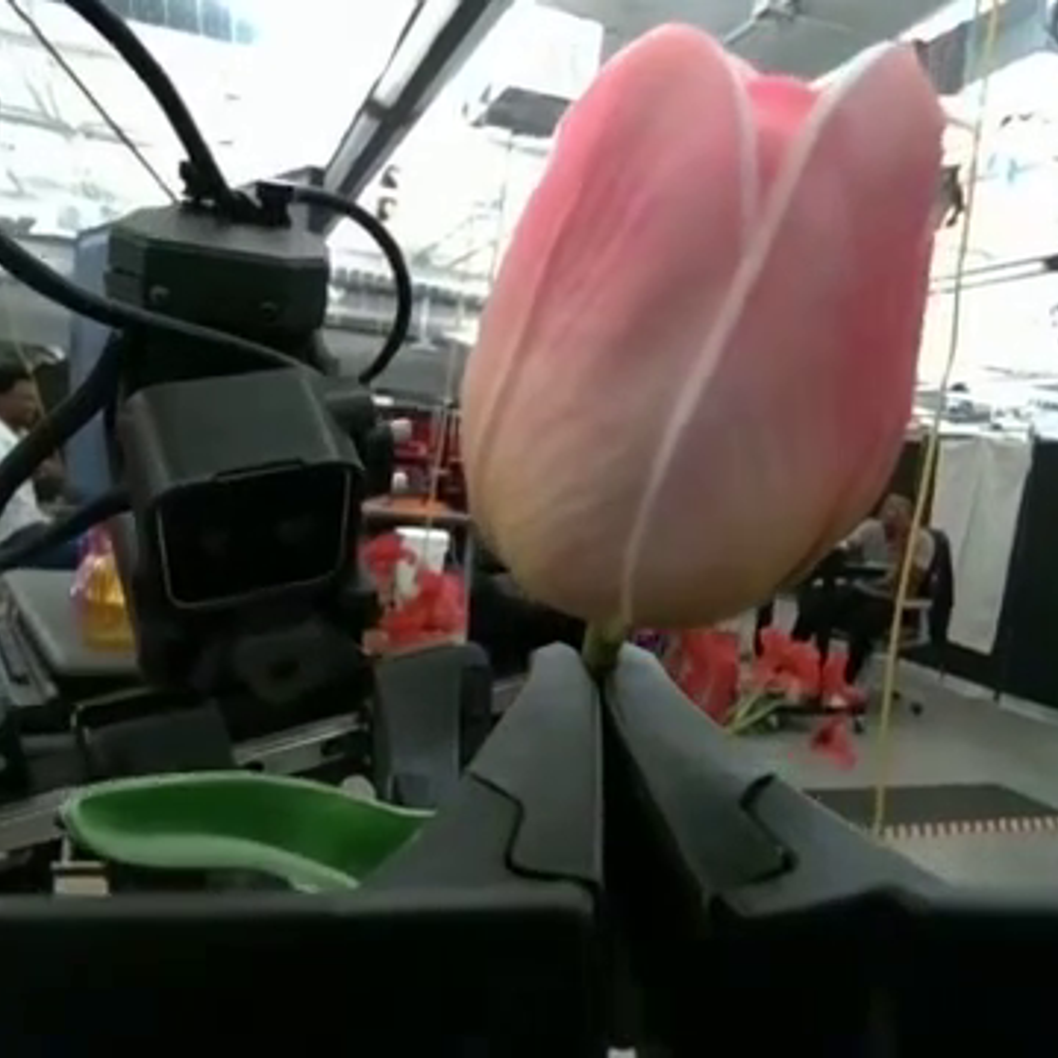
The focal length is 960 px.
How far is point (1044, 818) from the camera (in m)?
4.567
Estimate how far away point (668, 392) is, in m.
0.099
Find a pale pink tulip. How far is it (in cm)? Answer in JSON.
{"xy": [686, 386], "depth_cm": 9.8}
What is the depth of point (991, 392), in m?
5.846
